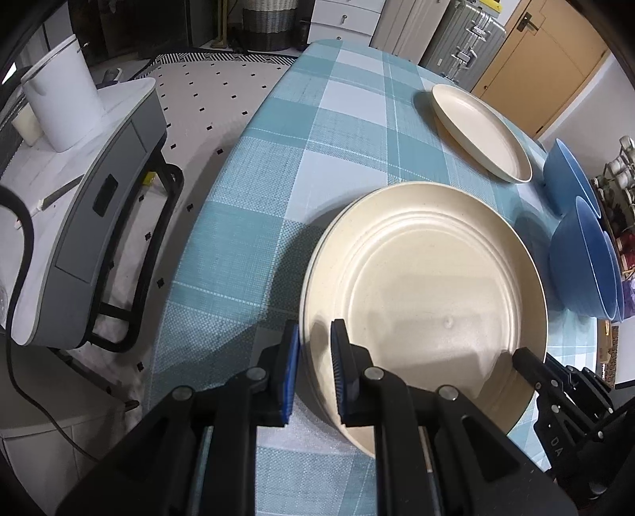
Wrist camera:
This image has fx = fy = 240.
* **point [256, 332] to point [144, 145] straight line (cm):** 49
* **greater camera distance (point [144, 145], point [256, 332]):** point [144, 145]
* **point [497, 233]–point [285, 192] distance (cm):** 18
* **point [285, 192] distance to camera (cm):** 17
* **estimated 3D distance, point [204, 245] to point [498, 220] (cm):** 23
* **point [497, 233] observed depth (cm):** 17
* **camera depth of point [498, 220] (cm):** 16
